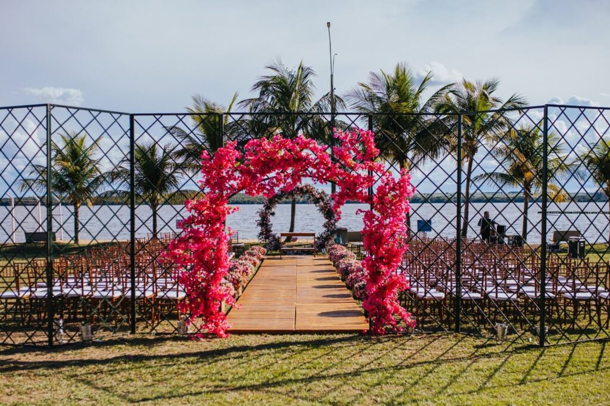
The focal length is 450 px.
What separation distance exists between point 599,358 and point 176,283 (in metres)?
6.56

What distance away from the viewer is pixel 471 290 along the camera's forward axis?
850cm

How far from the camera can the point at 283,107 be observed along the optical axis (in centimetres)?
2206

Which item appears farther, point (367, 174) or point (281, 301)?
point (281, 301)

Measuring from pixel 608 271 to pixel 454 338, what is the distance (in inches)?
127

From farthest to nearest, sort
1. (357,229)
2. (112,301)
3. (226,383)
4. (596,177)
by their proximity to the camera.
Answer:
(357,229)
(596,177)
(112,301)
(226,383)

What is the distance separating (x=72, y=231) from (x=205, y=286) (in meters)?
30.0

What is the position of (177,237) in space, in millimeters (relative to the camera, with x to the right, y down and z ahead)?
(-2042, 550, 7172)

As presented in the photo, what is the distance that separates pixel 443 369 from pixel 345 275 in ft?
19.2

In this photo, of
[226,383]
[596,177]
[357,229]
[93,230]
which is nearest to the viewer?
[226,383]

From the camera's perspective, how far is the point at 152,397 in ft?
16.5

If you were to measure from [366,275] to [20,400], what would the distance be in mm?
4950

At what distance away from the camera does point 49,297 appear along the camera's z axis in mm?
6703

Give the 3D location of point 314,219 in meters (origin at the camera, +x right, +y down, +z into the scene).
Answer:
(1.11, 1.85, 50.34)

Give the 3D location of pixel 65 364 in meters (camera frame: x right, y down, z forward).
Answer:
(-3.30, 2.23, 6.15)

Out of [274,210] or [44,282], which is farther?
[274,210]

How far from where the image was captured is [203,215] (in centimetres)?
711

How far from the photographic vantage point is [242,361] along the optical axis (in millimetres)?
6152

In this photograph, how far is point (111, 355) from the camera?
6.44m

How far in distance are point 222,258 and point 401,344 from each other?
3.10m

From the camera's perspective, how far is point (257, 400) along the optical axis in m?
4.93

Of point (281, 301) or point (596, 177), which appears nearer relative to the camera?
point (281, 301)

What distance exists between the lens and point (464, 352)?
6477 millimetres
